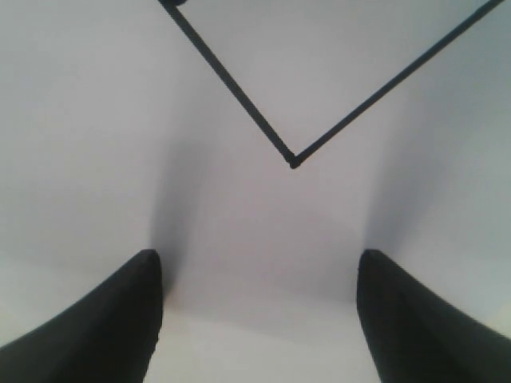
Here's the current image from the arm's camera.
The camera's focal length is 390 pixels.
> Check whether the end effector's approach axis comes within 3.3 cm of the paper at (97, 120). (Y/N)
N
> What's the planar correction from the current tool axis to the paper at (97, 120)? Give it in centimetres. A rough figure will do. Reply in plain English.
To line the gripper up with the paper at (97, 120) in its own frame, it should move 5 cm left and 4 cm up.
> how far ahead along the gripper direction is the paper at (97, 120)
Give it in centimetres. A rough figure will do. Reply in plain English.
Only counting the approach direction, the paper at (97, 120) is forward of the fingertip plane by 3 cm.
